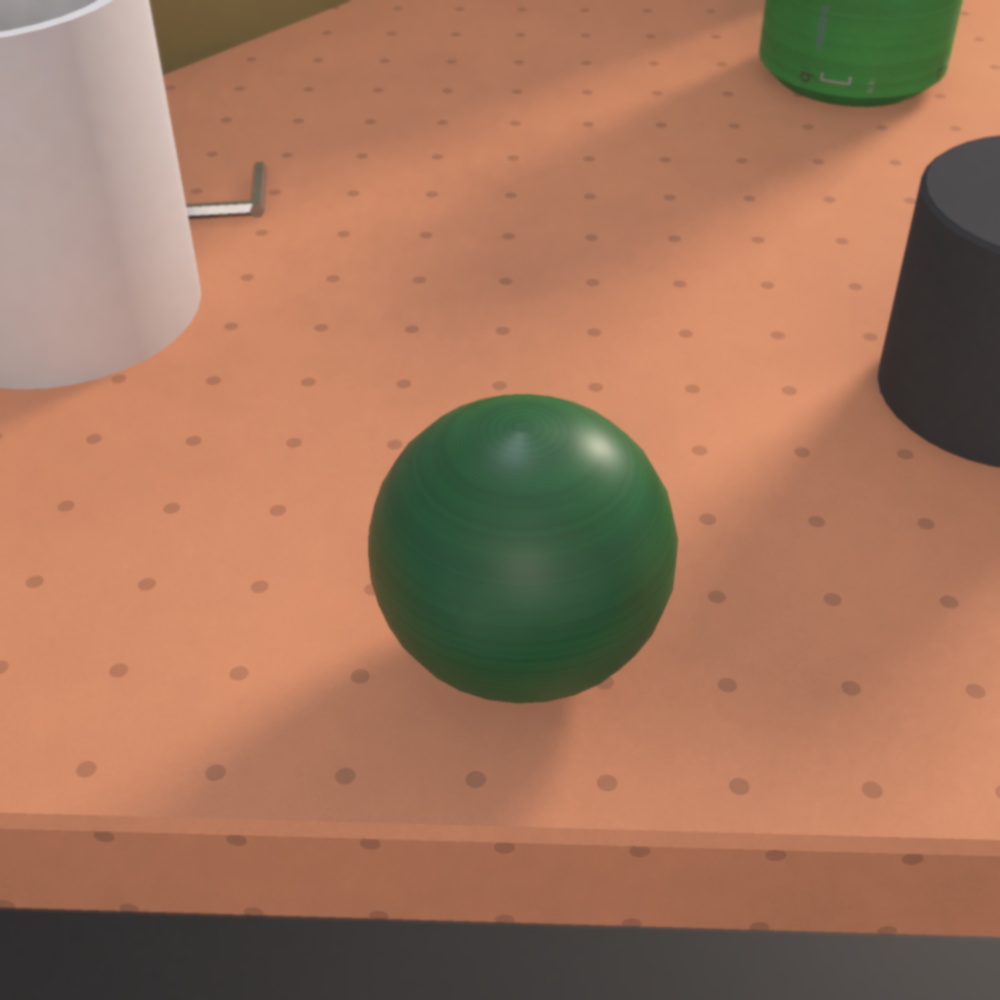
Using depth, how far is the ball at x=522, y=548 from the point at x=318, y=218? A rough figure will do. Don't use digits.
Answer:
twenty centimetres
Tell me the distance from the viewpoint to the ball at x=522, y=548. A rough figure will do. Don't use digits.
Answer:
twenty-two centimetres
What's the z-distance of the point at x=920, y=523 from the camera? A rough figure will do. Don't use digits.
Answer:
twenty-nine centimetres
Can you tell how far the point at x=898, y=333 is from the camera? A rough figure will do. Don't use digits.
Answer:
thirty-one centimetres
What distance is the point at x=318, y=218 from the camera at? A rough figure will do. Don't use digits.
Answer:
thirty-nine centimetres
